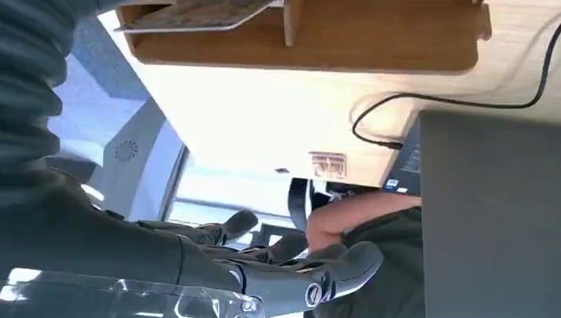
Prompt: how far away is the spot at column 365, row 43 from the camera in this shot
Answer in mm. No need to be exact.
Response: 180 mm

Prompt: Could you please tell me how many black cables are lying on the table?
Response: One cable

Prompt: How far away from the viewer does the surface at column 366, row 177 sit (mm)? No need to be exact.
Response: 608 mm

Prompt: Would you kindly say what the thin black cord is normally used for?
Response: Carrying power or data

Prompt: What is the true 3D distance from the spot at column 192, row 12 to the spot at column 365, row 43 (mm)? No need to be exact.
Response: 88 mm

Prompt: whats closer to the camera the surface at column 351, row 55 or the surface at column 395, row 88
Response: the surface at column 351, row 55

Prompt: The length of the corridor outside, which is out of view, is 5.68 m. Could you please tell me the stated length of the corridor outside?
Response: The corridor outside is stated to be 5.68 m long.

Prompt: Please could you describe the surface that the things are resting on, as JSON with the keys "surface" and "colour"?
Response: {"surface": "table", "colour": "light beige"}

